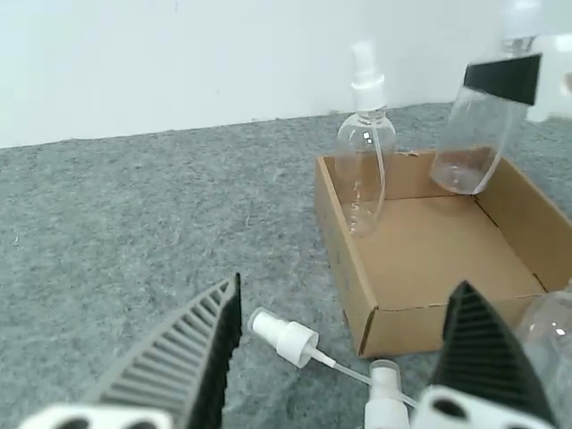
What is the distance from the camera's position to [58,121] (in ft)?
1.746

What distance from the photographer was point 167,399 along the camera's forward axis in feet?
0.258

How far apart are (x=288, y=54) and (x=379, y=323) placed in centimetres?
39.6

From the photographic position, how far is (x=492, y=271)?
0.339 meters

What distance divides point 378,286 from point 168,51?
38.3 cm

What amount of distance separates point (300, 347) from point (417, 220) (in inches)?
7.55

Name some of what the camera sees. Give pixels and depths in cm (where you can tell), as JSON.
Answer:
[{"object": "box", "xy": [340, 231], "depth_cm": 29.6}, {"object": "held bottle", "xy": [474, 135]}, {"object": "standing bottle", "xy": [364, 152], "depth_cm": 32.3}]

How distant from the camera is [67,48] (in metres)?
0.480

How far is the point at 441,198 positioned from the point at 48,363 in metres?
0.365

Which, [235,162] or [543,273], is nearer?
[543,273]

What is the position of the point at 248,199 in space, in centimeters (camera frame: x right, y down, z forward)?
(-3.9, -1.9, 41.4)

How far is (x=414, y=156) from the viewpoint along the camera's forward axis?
0.378 m

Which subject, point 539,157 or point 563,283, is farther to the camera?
point 539,157

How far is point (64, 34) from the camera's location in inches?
18.45

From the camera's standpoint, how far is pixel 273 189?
1.404 feet

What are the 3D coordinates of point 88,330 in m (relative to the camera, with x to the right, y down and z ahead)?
(-0.148, 0.084, 0.302)

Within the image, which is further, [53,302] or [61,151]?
[61,151]

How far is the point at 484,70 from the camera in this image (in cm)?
22.9
